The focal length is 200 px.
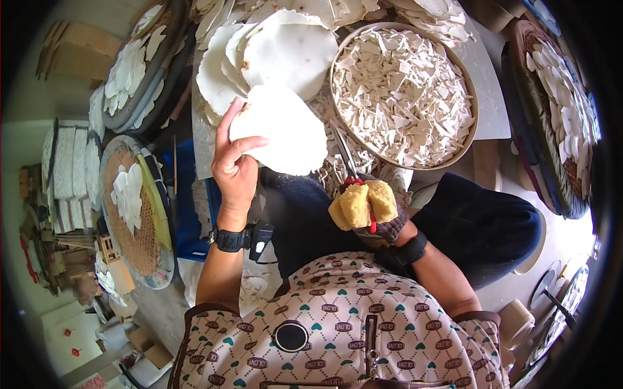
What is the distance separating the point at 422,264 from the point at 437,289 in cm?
5.1

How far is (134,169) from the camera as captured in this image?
0.706 metres

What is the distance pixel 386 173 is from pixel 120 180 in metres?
1.190

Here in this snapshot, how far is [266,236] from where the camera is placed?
12.28 inches

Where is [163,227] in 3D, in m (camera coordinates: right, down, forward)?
(-0.601, 0.162, 0.729)

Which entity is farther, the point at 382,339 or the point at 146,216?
the point at 146,216

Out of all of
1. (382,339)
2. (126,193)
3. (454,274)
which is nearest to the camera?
(382,339)

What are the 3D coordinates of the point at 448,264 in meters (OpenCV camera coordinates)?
(0.244, 0.122, 0.245)

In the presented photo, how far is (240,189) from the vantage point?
0.853ft

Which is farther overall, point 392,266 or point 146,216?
point 146,216

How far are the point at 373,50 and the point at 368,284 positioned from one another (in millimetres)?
406

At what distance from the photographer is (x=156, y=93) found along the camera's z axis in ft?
2.225

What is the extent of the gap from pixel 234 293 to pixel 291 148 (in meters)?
0.263

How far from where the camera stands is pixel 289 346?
15.4 cm

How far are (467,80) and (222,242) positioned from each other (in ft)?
1.814

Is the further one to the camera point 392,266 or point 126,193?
point 126,193

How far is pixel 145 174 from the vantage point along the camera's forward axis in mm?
708

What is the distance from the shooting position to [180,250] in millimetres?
904

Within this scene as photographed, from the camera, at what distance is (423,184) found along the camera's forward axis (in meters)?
0.638

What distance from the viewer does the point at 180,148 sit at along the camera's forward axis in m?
0.924

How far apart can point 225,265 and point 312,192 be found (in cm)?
27.9

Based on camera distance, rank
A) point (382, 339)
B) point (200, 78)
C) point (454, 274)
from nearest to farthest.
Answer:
point (382, 339) < point (454, 274) < point (200, 78)

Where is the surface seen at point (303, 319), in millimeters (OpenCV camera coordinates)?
(5, 138, 182)
